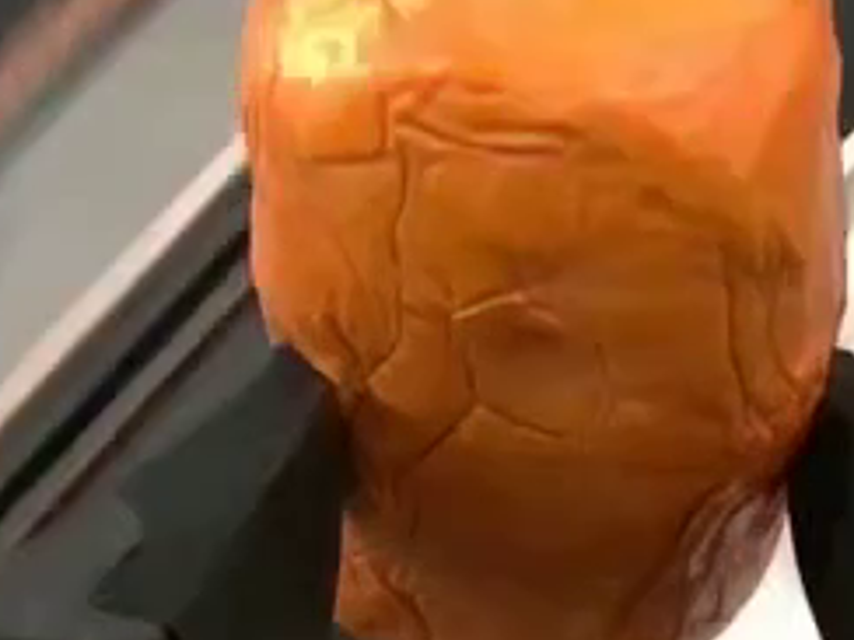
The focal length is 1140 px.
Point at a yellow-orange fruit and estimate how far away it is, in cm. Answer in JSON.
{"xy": [540, 61], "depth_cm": 8.1}
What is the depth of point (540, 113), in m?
0.08
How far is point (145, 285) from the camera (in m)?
0.40
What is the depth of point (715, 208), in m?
0.08
